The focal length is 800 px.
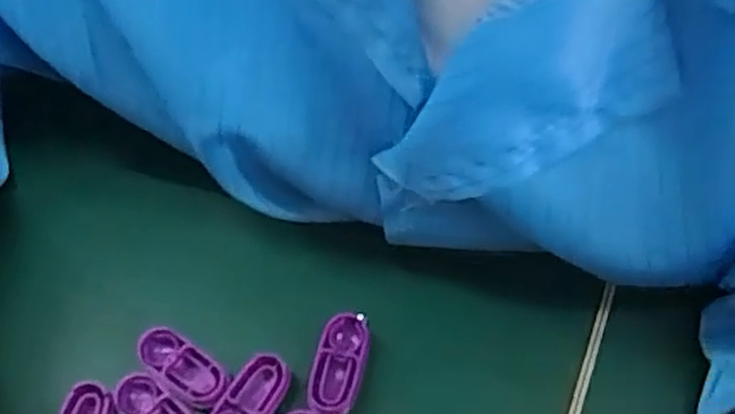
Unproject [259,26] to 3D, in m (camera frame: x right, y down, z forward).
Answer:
(-0.031, -0.052, 0.230)

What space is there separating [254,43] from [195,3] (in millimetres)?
20

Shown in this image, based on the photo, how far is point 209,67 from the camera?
8.95 inches

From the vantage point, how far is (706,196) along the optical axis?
214 millimetres

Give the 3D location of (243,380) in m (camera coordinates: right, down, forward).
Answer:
(-0.040, 0.055, 0.253)

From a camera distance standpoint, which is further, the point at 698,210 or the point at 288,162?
the point at 288,162

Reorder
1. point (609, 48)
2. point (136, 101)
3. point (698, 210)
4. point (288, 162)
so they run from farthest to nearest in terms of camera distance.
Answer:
point (136, 101), point (288, 162), point (698, 210), point (609, 48)

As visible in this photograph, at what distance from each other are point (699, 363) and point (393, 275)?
104 mm

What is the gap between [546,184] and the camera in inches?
8.39

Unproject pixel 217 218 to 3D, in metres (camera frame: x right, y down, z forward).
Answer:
(-0.058, 0.004, 0.308)

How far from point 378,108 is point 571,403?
112mm

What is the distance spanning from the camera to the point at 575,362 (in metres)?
0.260

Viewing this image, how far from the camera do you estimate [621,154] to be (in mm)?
211

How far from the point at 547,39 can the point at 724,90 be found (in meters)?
0.045

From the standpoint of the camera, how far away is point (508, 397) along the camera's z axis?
25.1 centimetres

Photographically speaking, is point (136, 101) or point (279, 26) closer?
point (279, 26)

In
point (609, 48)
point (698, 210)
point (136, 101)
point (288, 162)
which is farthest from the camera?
point (136, 101)

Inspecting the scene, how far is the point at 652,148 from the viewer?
0.209 m

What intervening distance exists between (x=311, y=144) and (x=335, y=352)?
0.068 m

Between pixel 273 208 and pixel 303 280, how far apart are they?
0.113 feet

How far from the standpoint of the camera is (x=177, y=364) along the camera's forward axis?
10.11 inches

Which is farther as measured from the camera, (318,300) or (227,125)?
(318,300)

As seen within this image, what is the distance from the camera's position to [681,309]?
26.2cm
